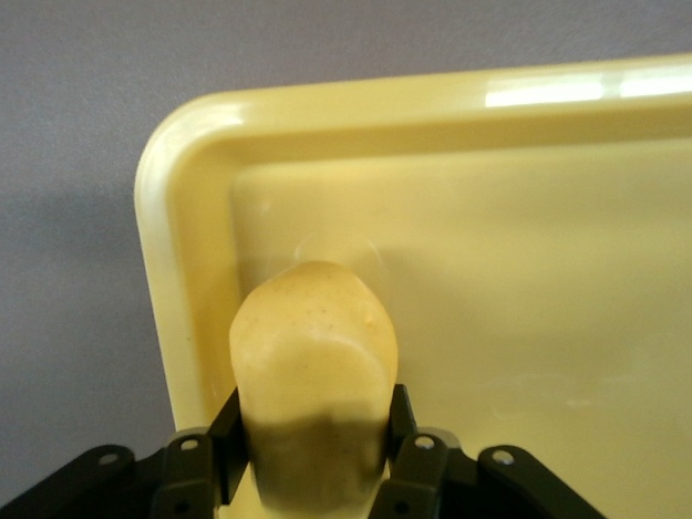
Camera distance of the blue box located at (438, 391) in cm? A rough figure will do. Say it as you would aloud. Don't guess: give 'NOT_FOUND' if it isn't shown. NOT_FOUND
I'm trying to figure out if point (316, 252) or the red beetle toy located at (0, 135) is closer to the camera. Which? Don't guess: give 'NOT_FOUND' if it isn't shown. NOT_FOUND
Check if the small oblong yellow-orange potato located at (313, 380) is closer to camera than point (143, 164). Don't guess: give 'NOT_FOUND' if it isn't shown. Yes.
